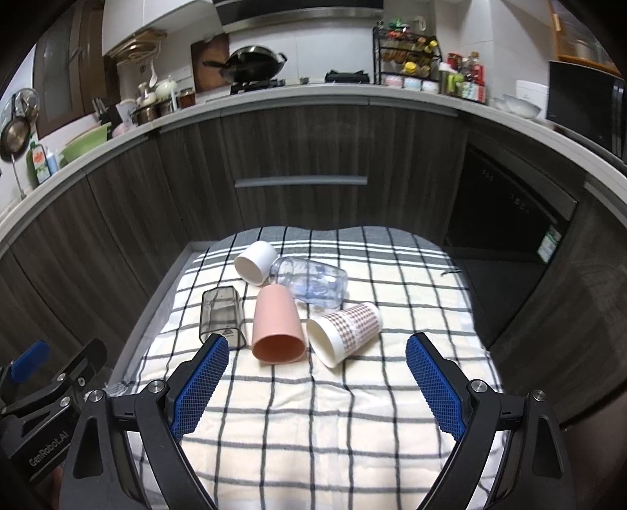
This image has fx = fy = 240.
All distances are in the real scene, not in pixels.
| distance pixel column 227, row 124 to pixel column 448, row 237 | 1.107 m |
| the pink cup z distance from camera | 0.308 m |
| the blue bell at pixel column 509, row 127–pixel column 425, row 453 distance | no blue bell in this image |
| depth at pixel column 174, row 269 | 1.173 m |
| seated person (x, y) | not in this picture |
